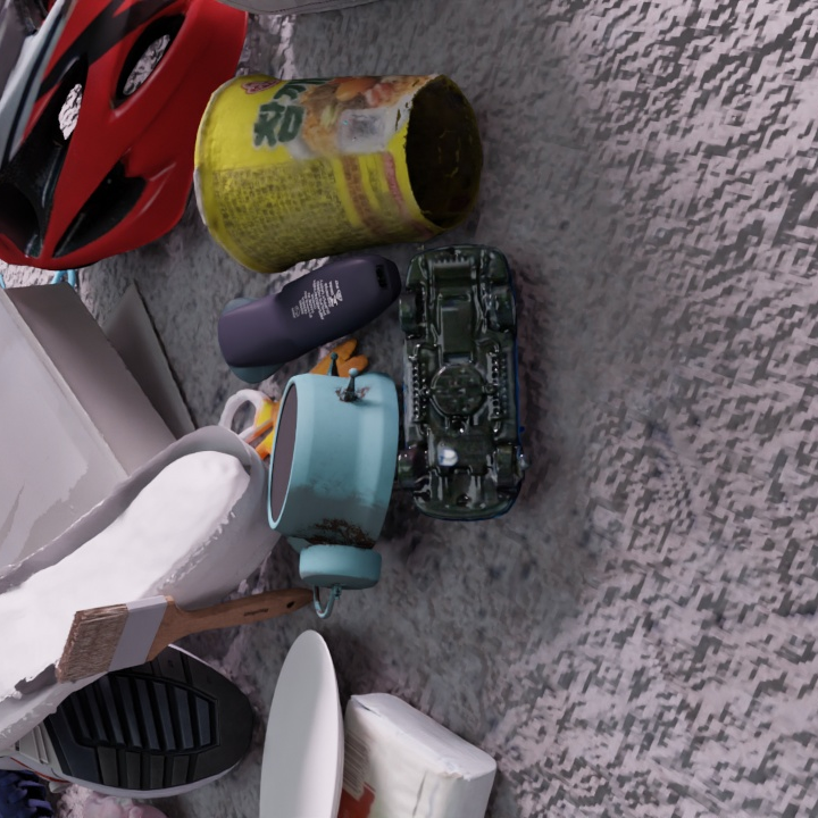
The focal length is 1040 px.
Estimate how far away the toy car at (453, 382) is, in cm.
45.6
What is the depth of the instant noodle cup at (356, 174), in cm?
49.0
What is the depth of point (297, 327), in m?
0.492
